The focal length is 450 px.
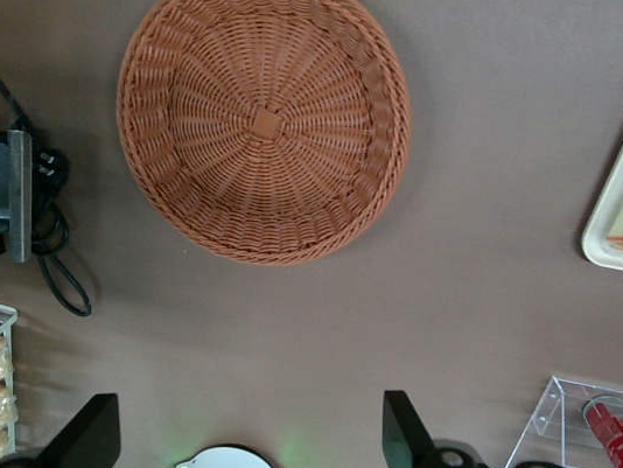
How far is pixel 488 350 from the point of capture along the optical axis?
58.4 cm

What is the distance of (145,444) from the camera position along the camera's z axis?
2.364ft

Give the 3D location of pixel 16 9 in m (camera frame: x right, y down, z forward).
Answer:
(-0.311, -0.236, 0.478)

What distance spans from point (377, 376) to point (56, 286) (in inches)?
17.86

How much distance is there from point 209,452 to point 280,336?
244 mm

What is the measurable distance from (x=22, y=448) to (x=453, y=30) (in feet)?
2.938

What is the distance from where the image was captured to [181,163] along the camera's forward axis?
51.2 centimetres

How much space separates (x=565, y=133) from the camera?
0.469 meters

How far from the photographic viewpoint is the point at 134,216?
1.837ft

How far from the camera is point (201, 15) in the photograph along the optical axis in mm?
432

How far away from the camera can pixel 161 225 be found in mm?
561

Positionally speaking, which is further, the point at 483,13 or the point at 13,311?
the point at 13,311

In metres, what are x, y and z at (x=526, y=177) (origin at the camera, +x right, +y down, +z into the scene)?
(0.235, -0.061, 0.491)

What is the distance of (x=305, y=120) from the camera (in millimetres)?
472

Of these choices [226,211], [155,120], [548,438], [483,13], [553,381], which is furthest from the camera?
[548,438]

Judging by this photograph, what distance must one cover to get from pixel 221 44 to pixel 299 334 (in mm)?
365

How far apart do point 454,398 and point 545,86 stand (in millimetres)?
413

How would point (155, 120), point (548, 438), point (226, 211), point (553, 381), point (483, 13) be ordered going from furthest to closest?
point (548, 438), point (553, 381), point (226, 211), point (155, 120), point (483, 13)

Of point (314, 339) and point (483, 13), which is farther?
point (314, 339)

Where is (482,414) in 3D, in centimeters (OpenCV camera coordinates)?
(23.9, 25.3, 62.6)

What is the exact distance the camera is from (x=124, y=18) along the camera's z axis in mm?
469

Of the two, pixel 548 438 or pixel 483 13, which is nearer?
pixel 483 13

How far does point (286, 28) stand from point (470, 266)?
33.7cm
